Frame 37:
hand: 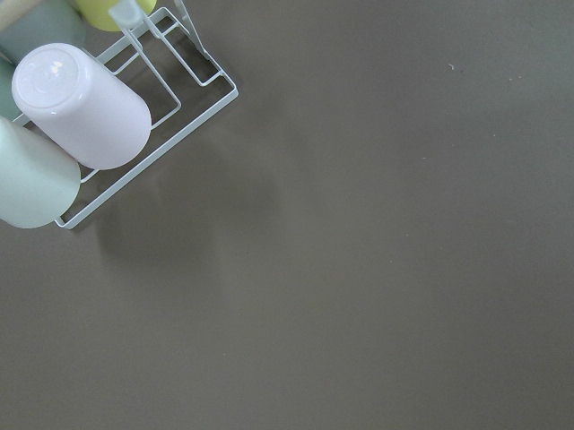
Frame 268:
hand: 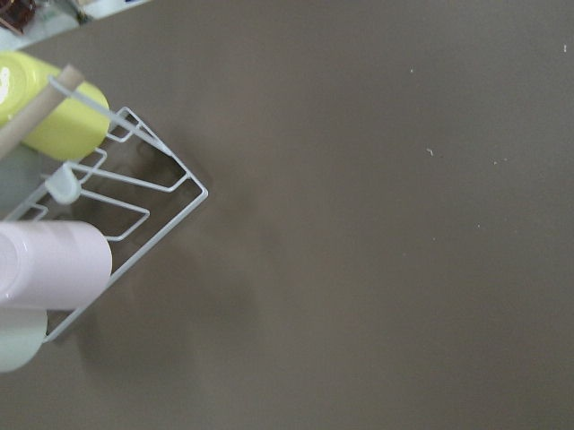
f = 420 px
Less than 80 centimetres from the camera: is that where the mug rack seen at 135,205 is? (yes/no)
yes

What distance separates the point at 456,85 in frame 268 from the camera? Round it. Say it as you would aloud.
forty-one centimetres

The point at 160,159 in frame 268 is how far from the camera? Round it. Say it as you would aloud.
forty-four centimetres

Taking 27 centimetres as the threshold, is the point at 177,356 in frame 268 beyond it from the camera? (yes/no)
yes

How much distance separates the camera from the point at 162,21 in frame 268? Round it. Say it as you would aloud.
forty-six centimetres

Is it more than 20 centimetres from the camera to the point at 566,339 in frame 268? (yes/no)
yes

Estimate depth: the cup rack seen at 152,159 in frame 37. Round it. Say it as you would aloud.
forty-three centimetres

